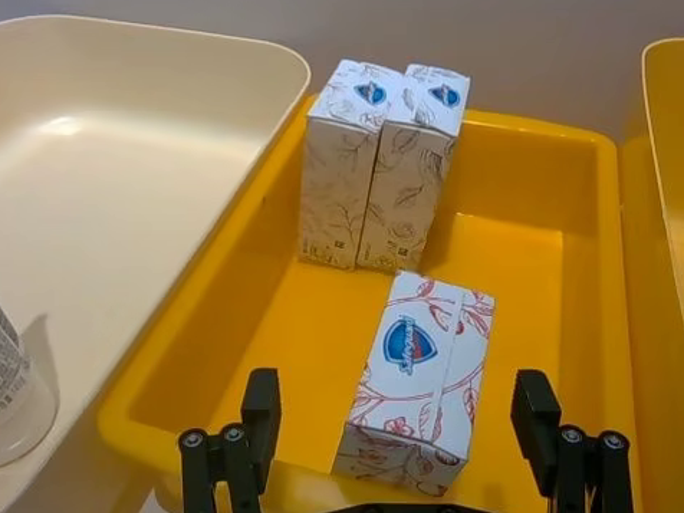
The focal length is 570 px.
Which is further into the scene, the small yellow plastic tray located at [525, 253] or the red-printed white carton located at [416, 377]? The small yellow plastic tray.
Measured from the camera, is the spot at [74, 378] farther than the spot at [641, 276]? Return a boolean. True
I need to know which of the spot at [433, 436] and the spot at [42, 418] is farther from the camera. The spot at [42, 418].
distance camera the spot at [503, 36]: 33.2 centimeters.
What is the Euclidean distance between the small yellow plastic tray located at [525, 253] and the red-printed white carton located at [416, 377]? 20.6 centimeters.
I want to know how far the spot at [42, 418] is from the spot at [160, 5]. 27.5 centimeters.
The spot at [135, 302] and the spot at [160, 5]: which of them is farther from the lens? The spot at [160, 5].
